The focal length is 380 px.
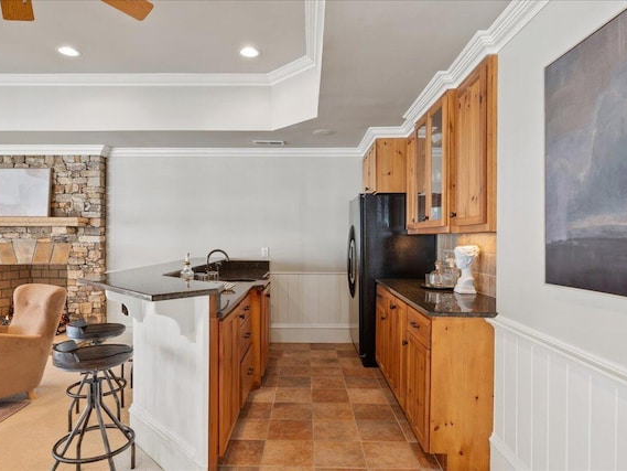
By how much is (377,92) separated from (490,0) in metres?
1.10

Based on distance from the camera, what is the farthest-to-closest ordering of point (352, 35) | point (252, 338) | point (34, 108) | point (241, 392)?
point (34, 108) → point (252, 338) → point (241, 392) → point (352, 35)

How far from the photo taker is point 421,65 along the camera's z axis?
243cm

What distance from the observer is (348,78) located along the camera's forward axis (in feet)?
8.51

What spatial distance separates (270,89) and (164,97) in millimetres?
1061

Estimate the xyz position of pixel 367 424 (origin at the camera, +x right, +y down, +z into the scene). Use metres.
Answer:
(0.37, 1.30, 2.62)

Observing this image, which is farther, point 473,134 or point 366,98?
point 366,98

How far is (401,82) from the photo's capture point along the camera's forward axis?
8.72 feet

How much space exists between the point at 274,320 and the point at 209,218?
148 centimetres

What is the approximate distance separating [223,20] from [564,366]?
2.88m

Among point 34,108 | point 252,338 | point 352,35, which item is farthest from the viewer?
point 34,108

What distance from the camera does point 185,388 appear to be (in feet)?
6.42

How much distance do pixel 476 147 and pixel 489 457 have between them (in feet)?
5.64

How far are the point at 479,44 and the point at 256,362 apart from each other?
107 inches

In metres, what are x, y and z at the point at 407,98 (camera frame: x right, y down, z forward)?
(0.73, -1.06, 2.96)

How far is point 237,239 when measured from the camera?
15.2ft

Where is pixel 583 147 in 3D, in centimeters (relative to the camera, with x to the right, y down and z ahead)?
(96, -31, 137)

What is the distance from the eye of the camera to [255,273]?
406cm

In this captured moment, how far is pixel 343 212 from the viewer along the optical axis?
4.65m

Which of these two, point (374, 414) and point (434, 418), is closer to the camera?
point (434, 418)

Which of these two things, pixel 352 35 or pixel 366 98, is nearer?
pixel 352 35

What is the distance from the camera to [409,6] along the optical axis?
1818 mm

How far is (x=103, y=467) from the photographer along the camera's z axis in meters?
2.08
